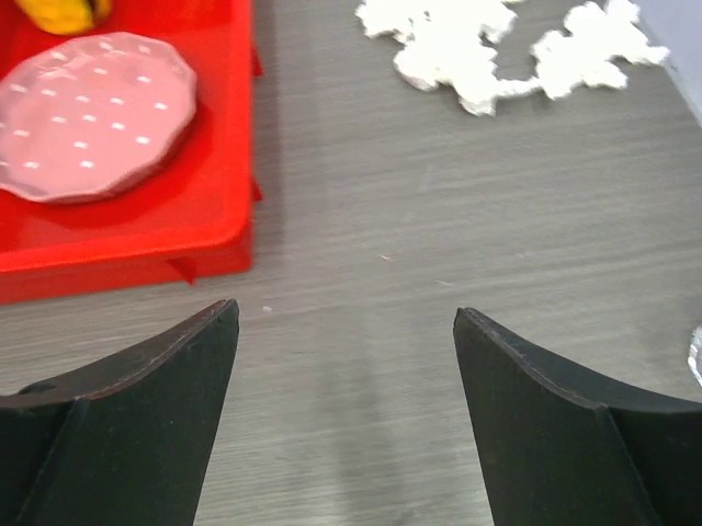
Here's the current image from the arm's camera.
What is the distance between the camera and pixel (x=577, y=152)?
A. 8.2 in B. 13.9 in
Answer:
B. 13.9 in
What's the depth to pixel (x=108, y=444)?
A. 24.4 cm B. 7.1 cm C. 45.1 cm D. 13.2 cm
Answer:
B. 7.1 cm
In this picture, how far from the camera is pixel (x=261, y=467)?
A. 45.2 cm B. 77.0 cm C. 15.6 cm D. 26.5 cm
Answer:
D. 26.5 cm
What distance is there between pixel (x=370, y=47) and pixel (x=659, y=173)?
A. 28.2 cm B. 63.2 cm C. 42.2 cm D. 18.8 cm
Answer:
A. 28.2 cm
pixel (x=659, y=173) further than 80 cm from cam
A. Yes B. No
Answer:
B. No
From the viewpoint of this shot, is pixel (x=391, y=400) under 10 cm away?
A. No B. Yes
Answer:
A. No
